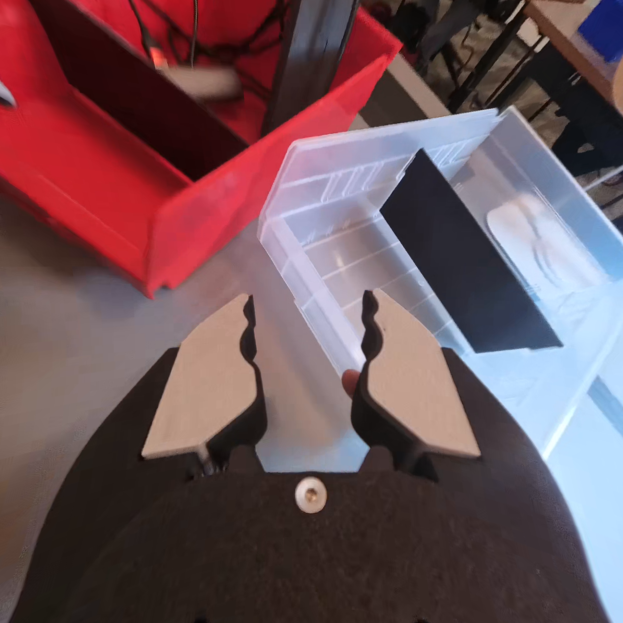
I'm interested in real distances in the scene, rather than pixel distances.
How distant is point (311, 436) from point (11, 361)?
195 millimetres

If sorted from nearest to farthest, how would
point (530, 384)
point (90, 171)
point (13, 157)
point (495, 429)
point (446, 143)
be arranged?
point (495, 429) → point (13, 157) → point (530, 384) → point (90, 171) → point (446, 143)

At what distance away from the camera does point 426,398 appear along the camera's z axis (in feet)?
0.239

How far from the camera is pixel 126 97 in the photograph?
0.647 ft

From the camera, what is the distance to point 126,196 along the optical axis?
0.212 m

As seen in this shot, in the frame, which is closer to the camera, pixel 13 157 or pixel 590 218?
pixel 13 157

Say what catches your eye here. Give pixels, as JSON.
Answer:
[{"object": "clear bin", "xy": [303, 262]}]

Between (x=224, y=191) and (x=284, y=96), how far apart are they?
0.497ft

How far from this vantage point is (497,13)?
142.1 cm

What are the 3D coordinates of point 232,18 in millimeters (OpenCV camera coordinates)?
(-84, -312, 278)

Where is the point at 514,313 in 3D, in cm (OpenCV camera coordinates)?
(17.0, 0.2, 21.9)

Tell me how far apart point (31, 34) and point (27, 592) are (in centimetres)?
32.3

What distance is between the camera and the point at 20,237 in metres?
0.179

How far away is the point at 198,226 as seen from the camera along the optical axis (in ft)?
0.492

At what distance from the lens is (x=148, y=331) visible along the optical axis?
0.185 metres

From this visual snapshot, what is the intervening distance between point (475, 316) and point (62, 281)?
33.4 cm

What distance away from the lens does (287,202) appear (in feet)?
0.606

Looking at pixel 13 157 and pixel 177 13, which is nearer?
pixel 13 157
